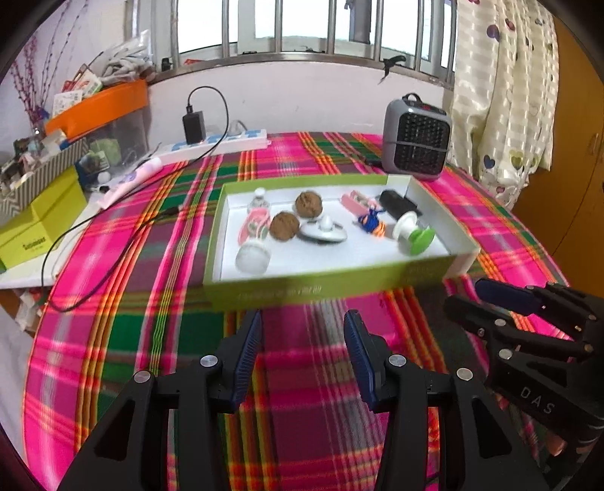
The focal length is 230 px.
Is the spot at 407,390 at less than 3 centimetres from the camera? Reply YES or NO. NO
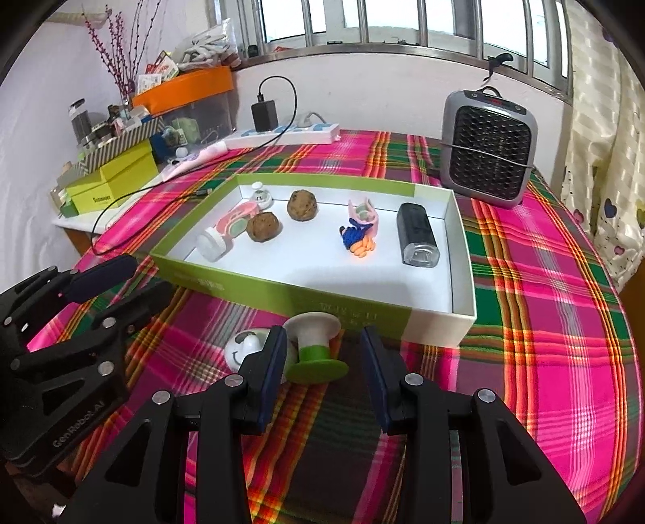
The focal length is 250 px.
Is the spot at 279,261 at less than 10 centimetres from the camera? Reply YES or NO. NO
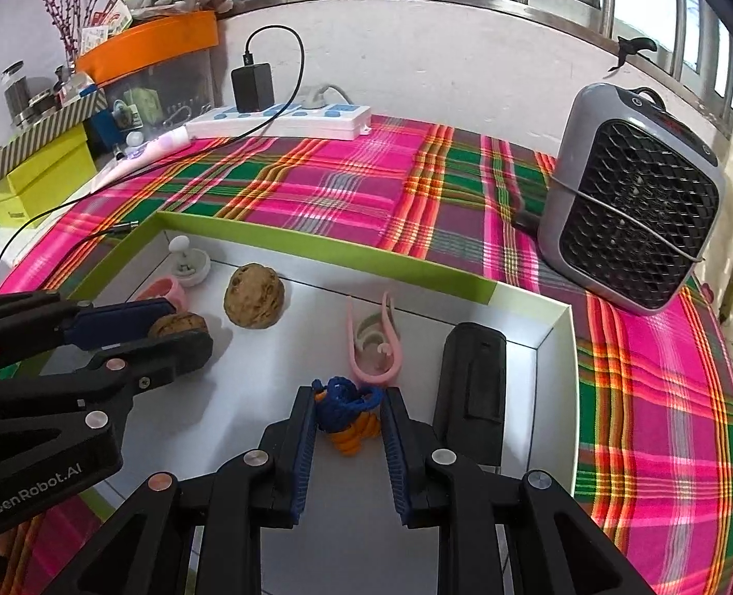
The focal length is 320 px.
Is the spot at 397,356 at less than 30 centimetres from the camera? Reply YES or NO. YES
